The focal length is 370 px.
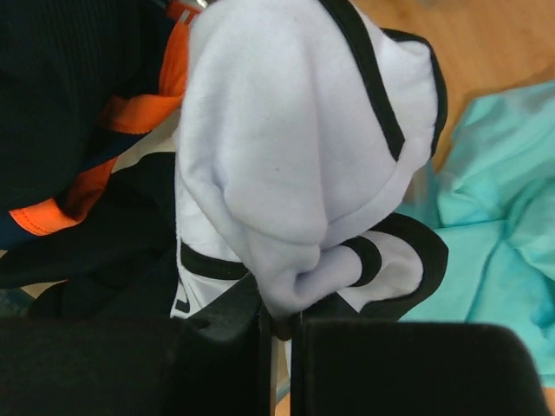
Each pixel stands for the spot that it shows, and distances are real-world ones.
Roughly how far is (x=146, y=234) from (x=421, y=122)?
0.442 feet

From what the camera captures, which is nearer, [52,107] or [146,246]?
[52,107]

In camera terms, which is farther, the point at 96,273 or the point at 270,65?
the point at 96,273

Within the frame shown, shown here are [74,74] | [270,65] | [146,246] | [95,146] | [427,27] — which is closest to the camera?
[270,65]

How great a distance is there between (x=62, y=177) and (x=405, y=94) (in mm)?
126

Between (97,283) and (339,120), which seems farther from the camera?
(97,283)

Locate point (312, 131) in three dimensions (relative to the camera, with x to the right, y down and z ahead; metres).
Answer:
(0.008, -0.016, 0.079)

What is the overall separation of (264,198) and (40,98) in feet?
0.35

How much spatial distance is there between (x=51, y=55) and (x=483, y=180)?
0.28 meters

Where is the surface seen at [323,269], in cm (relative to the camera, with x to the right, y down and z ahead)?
(1.2, 1.6, 9.3)

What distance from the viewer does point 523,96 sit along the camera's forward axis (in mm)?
271

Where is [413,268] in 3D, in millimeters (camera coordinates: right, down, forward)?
(46, 20, 124)

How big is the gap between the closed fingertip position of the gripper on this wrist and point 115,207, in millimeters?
93

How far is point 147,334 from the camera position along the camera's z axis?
0.112 feet

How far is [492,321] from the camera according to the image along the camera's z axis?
27.7 centimetres

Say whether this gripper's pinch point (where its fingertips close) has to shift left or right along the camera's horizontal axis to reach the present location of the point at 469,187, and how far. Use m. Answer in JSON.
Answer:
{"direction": "right", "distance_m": 0.140}

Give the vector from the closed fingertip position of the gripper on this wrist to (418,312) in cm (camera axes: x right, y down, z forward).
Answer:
(9.9, 5.9, 11.9)

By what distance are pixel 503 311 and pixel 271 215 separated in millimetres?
276

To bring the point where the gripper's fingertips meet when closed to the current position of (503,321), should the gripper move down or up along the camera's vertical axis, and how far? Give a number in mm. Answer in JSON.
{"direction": "down", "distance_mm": 70}

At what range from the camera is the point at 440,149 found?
11.33 inches

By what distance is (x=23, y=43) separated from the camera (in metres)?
0.12

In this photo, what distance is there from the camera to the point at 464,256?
0.27 m

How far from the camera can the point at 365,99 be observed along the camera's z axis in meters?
0.08

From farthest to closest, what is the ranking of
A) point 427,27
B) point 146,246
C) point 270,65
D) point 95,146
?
point 427,27, point 146,246, point 95,146, point 270,65

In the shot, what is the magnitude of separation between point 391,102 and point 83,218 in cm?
15.6

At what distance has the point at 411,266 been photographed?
124 millimetres

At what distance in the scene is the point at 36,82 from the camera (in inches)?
4.86
